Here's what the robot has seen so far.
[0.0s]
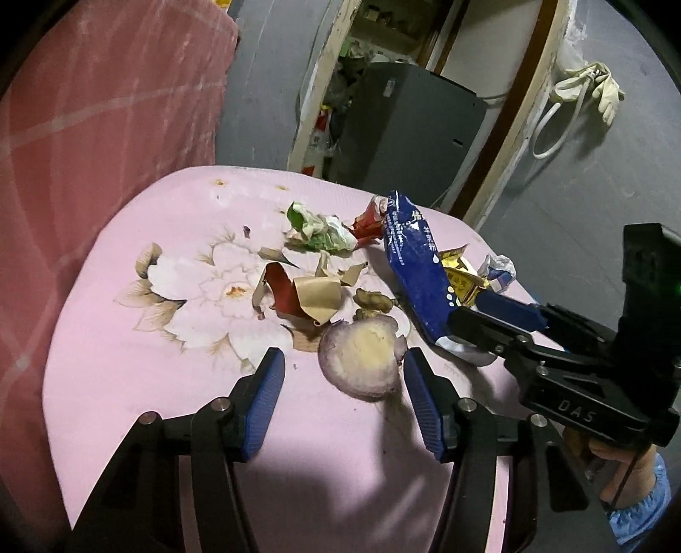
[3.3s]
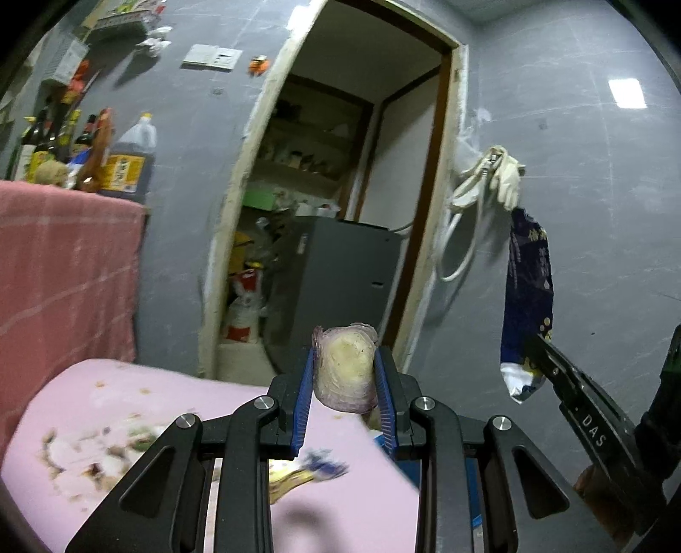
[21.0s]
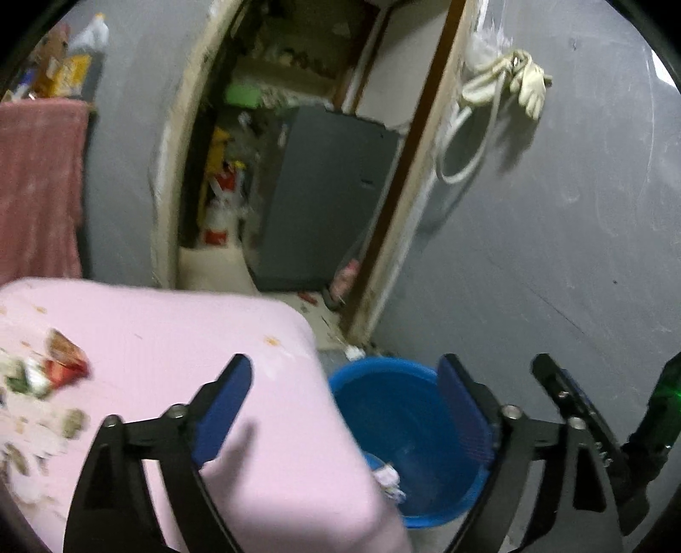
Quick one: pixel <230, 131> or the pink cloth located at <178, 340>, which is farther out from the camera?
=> Pixel <230, 131> is further away.
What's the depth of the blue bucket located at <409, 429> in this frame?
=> Its depth is about 43.3 cm.
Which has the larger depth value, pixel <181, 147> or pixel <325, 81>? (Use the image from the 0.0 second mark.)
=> Pixel <325, 81> lies farther out.
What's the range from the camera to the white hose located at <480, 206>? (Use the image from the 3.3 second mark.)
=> Its depth is about 77.9 cm.
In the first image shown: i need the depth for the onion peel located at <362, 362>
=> Depth: 12.3 cm.
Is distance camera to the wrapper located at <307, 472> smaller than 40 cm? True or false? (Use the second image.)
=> True.
